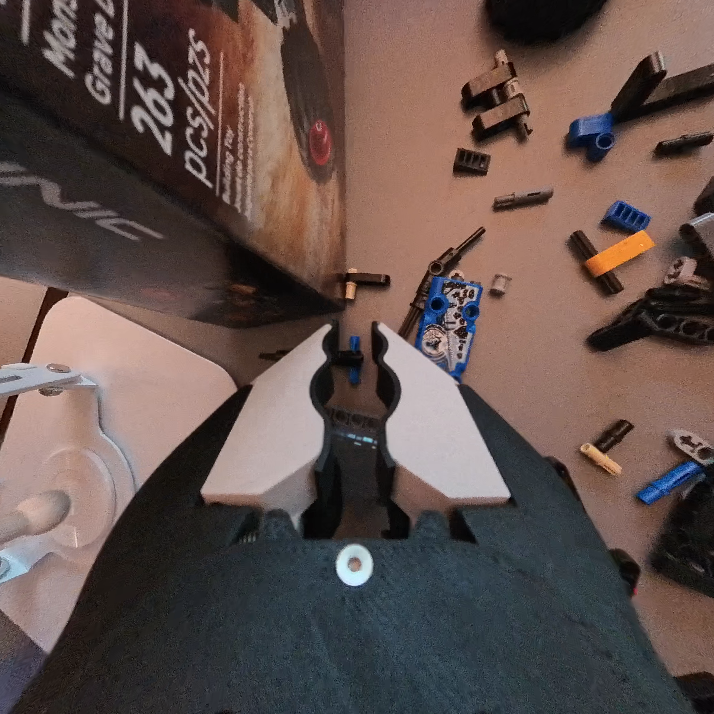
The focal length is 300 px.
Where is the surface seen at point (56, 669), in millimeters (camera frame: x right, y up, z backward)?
(-42, -44, -42)

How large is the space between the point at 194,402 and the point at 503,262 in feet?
0.60

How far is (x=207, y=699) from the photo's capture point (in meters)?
0.04

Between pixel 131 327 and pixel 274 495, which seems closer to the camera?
pixel 274 495

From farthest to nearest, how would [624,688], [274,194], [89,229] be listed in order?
[274,194]
[89,229]
[624,688]

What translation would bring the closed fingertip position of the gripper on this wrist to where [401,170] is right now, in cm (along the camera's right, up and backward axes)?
(2.3, 8.0, -0.2)

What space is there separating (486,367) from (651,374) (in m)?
0.06

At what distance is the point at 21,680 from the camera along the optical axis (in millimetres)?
209

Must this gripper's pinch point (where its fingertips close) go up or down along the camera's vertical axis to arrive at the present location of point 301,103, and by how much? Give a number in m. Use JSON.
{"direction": "up", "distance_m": 0.070}

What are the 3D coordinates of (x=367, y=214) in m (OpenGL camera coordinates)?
(0.005, 0.075, -0.157)

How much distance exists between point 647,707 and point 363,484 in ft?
0.33

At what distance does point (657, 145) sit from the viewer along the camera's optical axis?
0.13 metres

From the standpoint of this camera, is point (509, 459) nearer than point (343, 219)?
Yes

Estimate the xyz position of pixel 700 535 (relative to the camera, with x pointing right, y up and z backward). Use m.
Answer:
(0.127, -0.066, -0.111)

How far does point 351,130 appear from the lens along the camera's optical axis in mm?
161

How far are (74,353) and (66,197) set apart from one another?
20.6 centimetres

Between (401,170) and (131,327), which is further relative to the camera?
(131,327)

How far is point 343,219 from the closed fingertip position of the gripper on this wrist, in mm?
56

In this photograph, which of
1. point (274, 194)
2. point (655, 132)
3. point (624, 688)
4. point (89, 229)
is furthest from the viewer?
point (655, 132)

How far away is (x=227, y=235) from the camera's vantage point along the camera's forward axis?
0.07 m

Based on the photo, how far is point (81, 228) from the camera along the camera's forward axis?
5.7 cm

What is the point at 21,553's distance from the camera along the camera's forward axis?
0.20 m

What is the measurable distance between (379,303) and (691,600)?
179 mm

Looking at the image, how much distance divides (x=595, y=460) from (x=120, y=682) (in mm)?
157

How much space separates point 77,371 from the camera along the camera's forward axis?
7.22 inches

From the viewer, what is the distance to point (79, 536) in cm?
18.3

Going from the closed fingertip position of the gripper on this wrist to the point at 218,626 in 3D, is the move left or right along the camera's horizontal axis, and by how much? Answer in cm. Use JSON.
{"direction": "left", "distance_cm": 2.0}
